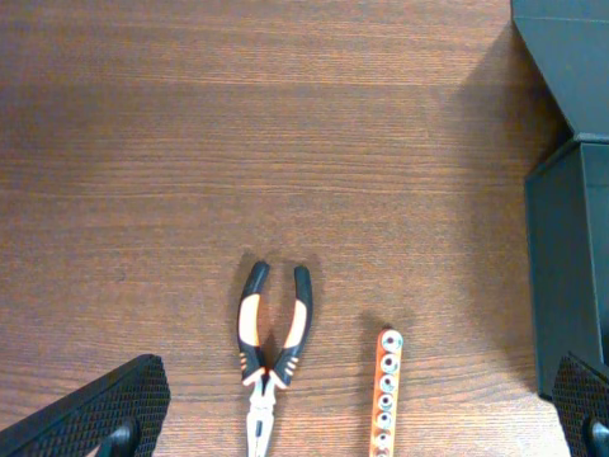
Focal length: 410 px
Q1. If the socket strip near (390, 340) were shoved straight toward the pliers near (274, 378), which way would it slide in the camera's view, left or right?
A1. left

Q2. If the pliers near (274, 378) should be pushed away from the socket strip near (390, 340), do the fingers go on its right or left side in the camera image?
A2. right

